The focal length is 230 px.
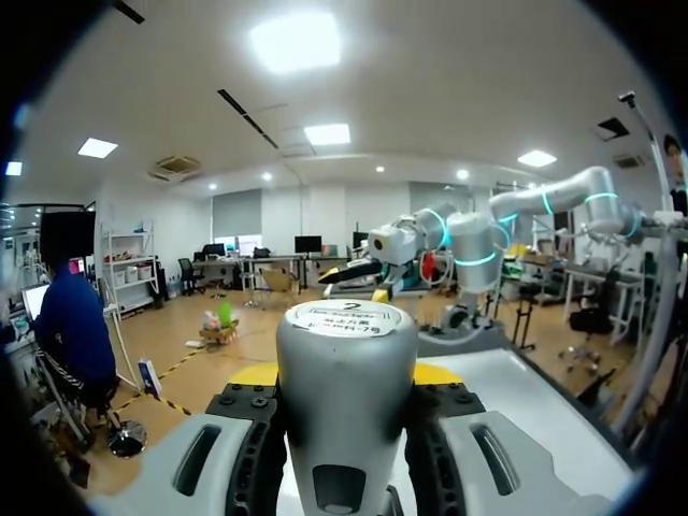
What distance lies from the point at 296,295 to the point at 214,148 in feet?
10.353

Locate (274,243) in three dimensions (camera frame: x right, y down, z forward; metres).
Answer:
(-1.755, -0.532, 5.113)

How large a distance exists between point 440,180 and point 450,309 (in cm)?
367.2

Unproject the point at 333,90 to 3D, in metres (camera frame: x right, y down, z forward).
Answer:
(-0.165, -1.817, 1.840)

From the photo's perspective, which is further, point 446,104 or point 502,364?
point 446,104

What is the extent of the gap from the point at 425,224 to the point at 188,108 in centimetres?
271.4

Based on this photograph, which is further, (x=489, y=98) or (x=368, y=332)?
(x=489, y=98)

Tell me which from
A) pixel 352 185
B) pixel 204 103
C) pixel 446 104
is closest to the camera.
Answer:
pixel 204 103

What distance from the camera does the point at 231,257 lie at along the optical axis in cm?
476.4

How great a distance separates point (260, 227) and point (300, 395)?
5498 millimetres

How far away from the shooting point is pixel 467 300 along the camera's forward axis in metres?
2.130

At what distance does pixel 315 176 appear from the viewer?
15.242 ft

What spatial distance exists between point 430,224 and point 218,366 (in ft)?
7.075

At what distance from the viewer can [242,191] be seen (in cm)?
496.3

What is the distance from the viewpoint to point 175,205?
3937 millimetres

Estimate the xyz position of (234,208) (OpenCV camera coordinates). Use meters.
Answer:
(-2.839, -1.440, 4.997)

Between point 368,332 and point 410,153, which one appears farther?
point 410,153

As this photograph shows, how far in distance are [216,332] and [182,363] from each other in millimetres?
554

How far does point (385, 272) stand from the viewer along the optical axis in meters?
0.467

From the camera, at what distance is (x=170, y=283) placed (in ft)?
12.738

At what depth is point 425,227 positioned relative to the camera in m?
0.475

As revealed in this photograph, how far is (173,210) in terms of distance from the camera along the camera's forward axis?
12.773ft

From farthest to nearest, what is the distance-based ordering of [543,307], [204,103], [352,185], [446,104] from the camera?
[352,185] > [543,307] > [446,104] > [204,103]
